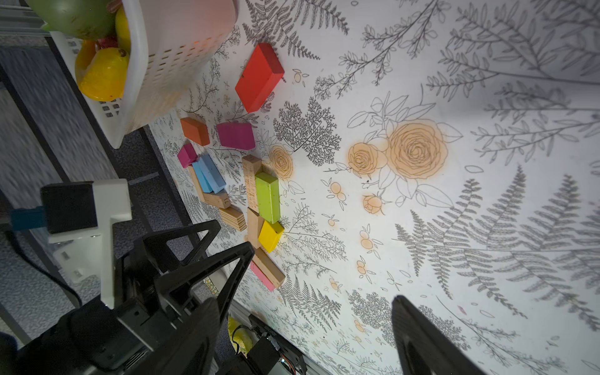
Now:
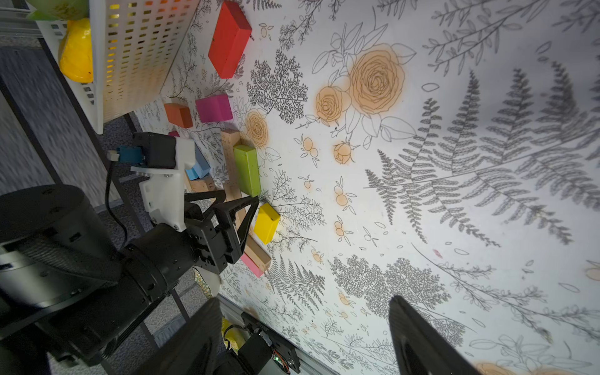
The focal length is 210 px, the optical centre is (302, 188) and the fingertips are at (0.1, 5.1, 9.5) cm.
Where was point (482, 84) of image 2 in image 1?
[529, 180]
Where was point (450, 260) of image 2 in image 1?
[474, 318]
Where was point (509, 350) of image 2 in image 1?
out of view
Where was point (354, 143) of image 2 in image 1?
[386, 198]
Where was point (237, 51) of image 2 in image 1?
[267, 90]
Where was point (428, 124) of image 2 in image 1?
[467, 200]
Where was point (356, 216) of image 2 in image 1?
[380, 261]
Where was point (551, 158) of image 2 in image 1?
[591, 257]
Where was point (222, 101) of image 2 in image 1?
[246, 130]
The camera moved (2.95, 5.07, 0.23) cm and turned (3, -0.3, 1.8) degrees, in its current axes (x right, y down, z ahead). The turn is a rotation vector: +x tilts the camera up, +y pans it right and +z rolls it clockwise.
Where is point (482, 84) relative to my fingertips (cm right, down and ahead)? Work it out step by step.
In image 1: (529, 180)
Lens distortion: small
Without the rotation = (529, 180) rotated by (-3, 0.3, -1.8) degrees = (531, 184)
Shift in y = 184 - 84 = 100 px
Pixels from centre = 184 - 188 = -4 px
Depth = (focal length * move down - pixels from centre * move ahead) / shift = (210 * 5.07 - (-4) * 0.23) / 100 = (1064.7 - (-0.92)) / 100 = 1065.62 / 100 = 10.7 cm
Right of the camera ≈ 9.2 cm
Down from the camera ≈ -4.9 cm
Offset = (right, down, depth) - fingertips = (9.2, -4.9, 10.7) - (0.1, 5.1, 9.5) = (9.1, -10.0, 1.2) cm
Between the fingers? no
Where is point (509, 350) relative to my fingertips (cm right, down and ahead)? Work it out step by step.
In image 1: out of view, so can't triangulate
Estimated depth ≈ 15.6 cm
Right of the camera ≈ 15.4 cm
Down from the camera ≈ 11.2 cm
Offset = (right, down, depth) - fingertips = (15.4, 11.2, 15.6) - (0.1, 5.1, 9.5) = (15.3, 6.1, 6.1) cm
Between the fingers? no
